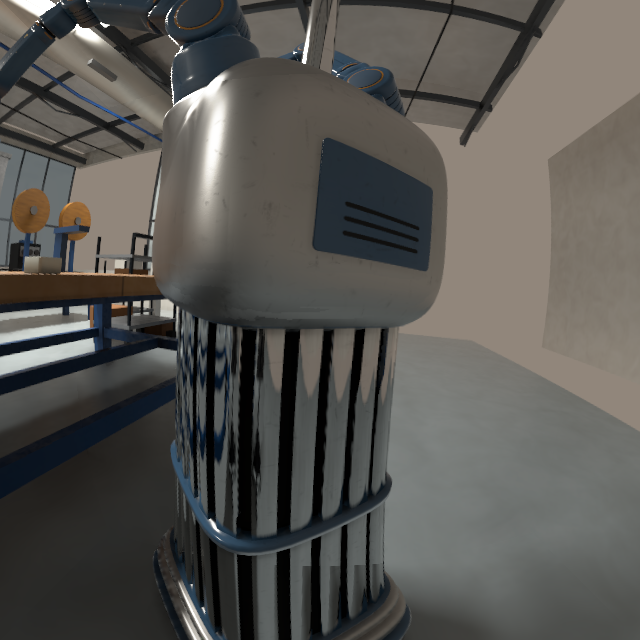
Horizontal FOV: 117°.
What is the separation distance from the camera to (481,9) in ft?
6.676

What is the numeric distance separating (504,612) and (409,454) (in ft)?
3.206

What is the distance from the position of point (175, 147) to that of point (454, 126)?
6.815 metres

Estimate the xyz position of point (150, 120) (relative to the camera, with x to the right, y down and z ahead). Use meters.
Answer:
(-2.681, -3.155, 3.747)

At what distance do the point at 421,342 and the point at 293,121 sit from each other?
530.9 centimetres

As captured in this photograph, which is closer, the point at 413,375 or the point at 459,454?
the point at 459,454

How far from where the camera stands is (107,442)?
116.7 cm

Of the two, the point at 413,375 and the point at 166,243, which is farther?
the point at 413,375

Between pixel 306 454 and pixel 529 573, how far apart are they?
0.964 meters

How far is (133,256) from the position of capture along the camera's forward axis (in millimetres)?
2700

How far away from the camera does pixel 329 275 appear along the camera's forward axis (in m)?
0.264

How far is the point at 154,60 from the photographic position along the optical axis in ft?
11.061

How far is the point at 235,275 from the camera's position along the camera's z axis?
0.757 ft

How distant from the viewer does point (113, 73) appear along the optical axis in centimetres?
241.5

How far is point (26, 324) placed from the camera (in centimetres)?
317.6

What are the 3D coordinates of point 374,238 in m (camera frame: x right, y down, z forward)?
(0.051, -0.076, 0.282)

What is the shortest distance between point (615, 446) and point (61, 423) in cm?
331.2

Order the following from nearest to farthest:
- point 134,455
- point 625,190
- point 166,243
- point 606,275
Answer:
1. point 166,243
2. point 134,455
3. point 625,190
4. point 606,275

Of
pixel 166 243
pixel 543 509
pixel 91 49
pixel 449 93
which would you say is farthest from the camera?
pixel 449 93

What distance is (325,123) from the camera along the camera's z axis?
0.235m

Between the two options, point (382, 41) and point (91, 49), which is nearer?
point (91, 49)

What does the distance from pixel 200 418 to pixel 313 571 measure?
0.947 feet

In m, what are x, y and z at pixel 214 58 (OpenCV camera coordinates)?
(-0.134, -0.332, 0.285)
